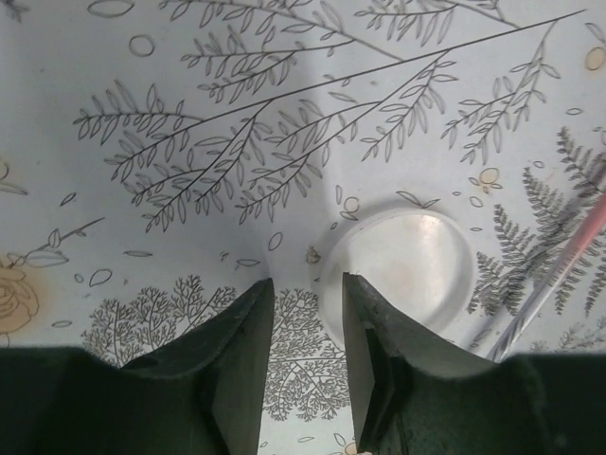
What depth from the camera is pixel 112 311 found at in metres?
0.142

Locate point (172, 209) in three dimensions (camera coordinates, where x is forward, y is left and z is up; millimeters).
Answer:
(133, 42, 6)

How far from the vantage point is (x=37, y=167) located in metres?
0.120

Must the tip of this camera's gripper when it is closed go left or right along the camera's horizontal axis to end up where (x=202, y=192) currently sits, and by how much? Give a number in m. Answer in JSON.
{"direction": "left", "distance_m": 0.034}

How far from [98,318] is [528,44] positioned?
0.177 m

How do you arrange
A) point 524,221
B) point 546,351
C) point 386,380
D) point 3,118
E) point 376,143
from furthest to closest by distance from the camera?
1. point 546,351
2. point 524,221
3. point 376,143
4. point 3,118
5. point 386,380

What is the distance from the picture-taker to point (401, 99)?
0.136 m

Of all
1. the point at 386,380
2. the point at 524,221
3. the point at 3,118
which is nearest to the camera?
the point at 386,380

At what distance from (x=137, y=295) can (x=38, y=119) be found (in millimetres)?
62

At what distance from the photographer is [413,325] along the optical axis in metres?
0.094

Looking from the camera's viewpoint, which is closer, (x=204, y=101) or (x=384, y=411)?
(x=384, y=411)

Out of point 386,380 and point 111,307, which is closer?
point 386,380

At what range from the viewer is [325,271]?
15.5 cm

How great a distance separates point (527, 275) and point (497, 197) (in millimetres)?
45

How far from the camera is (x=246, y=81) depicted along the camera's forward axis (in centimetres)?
12.4

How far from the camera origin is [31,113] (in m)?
0.115

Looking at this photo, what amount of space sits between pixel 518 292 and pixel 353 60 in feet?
0.419

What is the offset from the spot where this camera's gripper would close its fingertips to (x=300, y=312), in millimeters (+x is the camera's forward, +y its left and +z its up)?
(10, 2, -13)

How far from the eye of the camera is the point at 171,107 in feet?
0.400

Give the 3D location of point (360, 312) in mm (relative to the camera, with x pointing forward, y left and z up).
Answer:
(101, -14, -21)

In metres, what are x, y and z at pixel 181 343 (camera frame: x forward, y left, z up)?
(0.084, 0.025, -0.024)

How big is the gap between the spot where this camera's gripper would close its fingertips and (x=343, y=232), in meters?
0.023

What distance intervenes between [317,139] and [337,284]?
5.7 centimetres

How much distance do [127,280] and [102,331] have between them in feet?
0.073

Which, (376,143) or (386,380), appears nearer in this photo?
(386,380)

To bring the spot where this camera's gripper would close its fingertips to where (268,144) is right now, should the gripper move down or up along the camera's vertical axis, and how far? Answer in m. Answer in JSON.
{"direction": "up", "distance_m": 0.047}

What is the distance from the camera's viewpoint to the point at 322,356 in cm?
17.0
